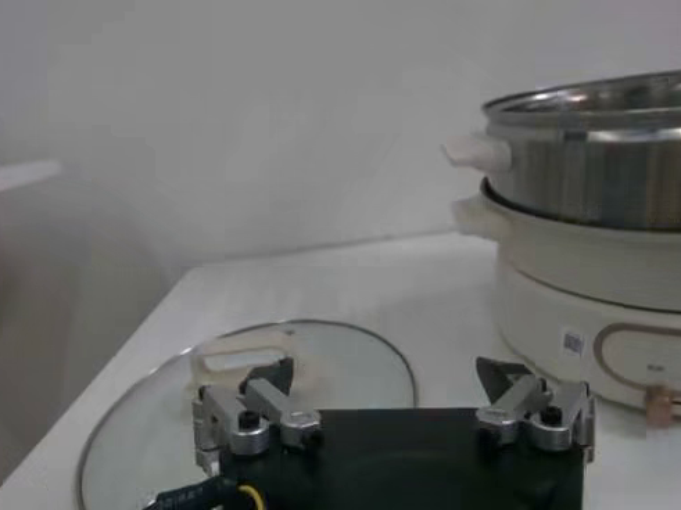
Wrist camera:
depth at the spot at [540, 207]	13 inches
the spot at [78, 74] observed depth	27 inches
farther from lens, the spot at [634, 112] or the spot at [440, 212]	The spot at [440, 212]
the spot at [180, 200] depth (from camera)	29 inches
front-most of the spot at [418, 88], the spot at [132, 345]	The spot at [132, 345]
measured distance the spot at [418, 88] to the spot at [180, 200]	16 inches
